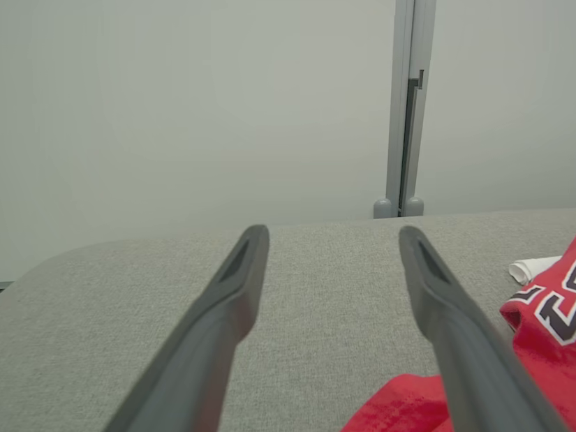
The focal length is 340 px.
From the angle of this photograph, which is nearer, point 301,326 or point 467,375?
point 467,375

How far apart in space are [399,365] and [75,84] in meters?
0.702

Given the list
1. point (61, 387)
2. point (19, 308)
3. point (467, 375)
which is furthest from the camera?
point (19, 308)

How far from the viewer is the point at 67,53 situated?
0.625 meters

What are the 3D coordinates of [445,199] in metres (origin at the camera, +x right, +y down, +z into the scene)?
(0.344, -0.036, 0.701)

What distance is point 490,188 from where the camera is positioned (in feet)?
2.219

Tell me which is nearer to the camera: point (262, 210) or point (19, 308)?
point (19, 308)

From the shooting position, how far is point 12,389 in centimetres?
27.0

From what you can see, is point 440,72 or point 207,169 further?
point 207,169

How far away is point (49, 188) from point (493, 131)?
0.903m

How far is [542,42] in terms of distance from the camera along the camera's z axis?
527 millimetres

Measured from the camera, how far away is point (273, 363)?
0.814ft

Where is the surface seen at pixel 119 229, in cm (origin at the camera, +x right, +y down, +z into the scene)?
(-36.1, 3.1, 80.1)

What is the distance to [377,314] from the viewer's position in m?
0.271

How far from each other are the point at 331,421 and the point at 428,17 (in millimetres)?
607

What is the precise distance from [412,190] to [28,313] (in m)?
0.629

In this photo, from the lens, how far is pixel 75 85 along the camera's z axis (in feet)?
2.135

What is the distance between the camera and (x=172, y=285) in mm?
350

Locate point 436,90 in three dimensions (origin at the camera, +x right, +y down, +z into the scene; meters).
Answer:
(0.273, -0.233, 0.592)

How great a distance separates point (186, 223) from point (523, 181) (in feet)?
2.406

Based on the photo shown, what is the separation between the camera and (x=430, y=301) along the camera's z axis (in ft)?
0.249

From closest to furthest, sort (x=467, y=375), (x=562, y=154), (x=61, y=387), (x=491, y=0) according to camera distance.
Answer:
(x=467, y=375), (x=61, y=387), (x=491, y=0), (x=562, y=154)

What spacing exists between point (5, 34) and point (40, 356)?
0.590 metres
